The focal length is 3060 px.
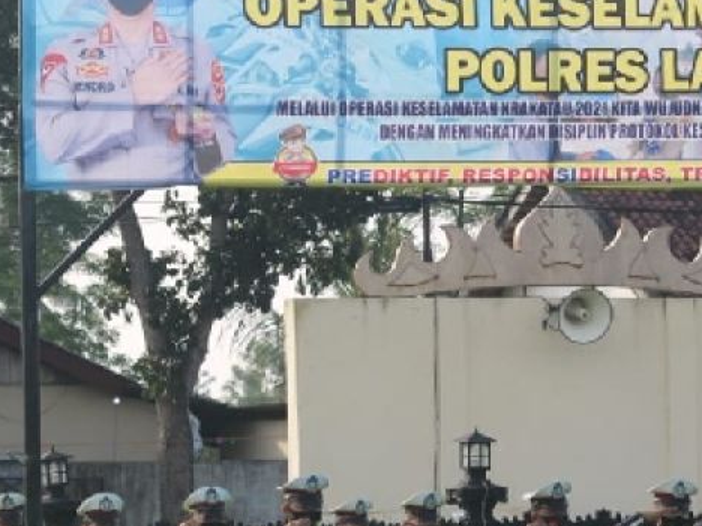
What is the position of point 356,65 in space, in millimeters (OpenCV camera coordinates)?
(35, -1324, 20472)

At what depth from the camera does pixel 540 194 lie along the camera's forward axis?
2978 cm

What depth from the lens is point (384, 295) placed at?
79.9 feet

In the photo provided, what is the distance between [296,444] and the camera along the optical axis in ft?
77.7

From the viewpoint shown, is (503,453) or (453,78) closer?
(453,78)

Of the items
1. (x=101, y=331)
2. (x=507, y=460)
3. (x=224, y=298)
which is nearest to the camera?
(x=507, y=460)

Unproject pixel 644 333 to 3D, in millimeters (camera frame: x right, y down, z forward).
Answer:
(2371, 570, 24692)

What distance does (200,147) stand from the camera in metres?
20.2

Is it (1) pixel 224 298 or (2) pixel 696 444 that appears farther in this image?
(1) pixel 224 298

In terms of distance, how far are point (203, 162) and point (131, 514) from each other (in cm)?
1984

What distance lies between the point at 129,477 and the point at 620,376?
1588 cm

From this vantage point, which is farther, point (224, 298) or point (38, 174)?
point (224, 298)

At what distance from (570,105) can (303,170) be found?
1.88m

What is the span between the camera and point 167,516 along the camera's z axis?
125 feet

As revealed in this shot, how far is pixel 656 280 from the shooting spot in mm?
24944

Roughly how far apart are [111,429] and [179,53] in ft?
76.4

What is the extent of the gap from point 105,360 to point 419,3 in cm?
4793

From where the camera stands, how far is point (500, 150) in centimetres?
2059

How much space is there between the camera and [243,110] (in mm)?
20294

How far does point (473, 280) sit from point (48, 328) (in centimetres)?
4044

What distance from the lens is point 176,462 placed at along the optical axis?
123 feet

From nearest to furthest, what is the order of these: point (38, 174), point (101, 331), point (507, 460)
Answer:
point (38, 174)
point (507, 460)
point (101, 331)

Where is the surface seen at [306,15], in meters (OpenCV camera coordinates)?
(-0.30, -1.65, 20.47)
